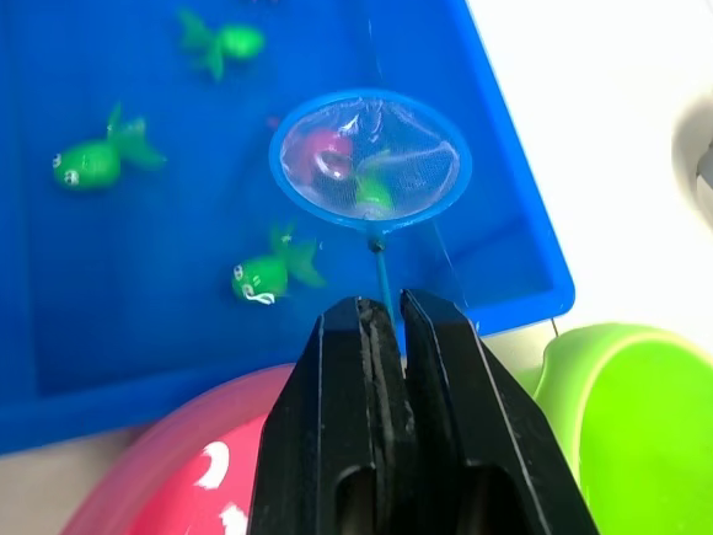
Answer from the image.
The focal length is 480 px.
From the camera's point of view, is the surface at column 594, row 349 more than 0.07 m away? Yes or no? Yes
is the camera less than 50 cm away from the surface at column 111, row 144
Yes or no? Yes
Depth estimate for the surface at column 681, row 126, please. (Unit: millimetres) Roughly 400 mm from the viewpoint.
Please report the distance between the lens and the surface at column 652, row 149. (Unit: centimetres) I'd say 37 cm.
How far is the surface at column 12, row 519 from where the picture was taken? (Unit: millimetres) Looks like 152 mm.
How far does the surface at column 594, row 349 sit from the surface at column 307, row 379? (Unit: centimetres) I'd say 13 cm.
